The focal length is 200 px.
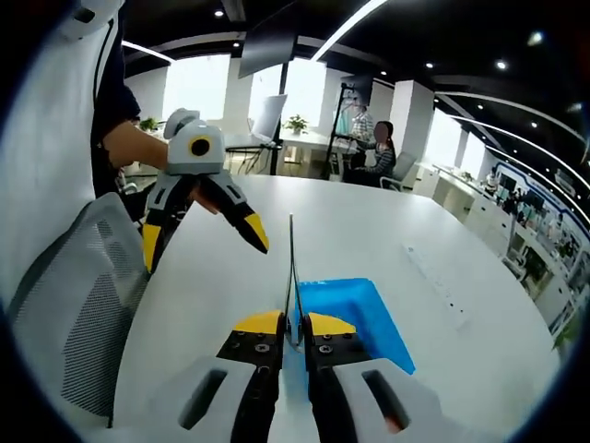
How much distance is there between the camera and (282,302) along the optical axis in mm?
287

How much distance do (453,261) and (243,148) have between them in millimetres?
883

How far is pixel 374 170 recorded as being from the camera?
2.043 meters

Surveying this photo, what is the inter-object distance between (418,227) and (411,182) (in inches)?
155.12

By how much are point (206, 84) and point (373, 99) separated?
3807 mm

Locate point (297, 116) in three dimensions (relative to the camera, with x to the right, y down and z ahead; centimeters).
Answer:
(2.3, -180.8, 289.2)

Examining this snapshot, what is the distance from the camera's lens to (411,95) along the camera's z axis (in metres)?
2.851

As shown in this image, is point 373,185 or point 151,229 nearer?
point 151,229

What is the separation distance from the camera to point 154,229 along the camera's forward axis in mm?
160

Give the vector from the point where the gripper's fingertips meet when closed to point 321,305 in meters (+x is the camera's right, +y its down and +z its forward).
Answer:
(0.035, 0.063, 0.157)

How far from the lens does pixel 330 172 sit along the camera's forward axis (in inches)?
93.36

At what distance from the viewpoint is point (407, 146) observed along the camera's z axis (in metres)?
3.462

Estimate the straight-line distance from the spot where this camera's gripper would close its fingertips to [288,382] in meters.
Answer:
0.137

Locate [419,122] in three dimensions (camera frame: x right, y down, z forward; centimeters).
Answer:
(269.7, -224.2, 316.9)

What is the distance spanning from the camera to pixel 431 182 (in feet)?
8.216

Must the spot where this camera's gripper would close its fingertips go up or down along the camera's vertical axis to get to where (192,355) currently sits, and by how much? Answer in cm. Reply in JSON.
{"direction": "down", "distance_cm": 10.3}

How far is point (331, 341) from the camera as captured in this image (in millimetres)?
76

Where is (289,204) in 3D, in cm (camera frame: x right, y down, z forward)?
(-1.8, -6.3, 58.5)

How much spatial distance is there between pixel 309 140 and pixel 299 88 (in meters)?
2.219

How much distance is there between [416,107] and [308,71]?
96.76 inches

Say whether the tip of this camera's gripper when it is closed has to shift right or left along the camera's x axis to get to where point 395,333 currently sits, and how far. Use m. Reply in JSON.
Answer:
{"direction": "right", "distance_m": 0.124}

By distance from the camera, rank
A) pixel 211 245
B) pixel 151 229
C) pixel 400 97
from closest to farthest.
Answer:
1. pixel 151 229
2. pixel 211 245
3. pixel 400 97

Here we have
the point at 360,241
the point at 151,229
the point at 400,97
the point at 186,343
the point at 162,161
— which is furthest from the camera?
the point at 400,97

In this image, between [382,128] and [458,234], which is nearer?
[458,234]

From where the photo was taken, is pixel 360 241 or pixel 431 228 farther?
pixel 431 228

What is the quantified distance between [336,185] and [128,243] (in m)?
0.774

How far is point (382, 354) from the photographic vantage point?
206 mm
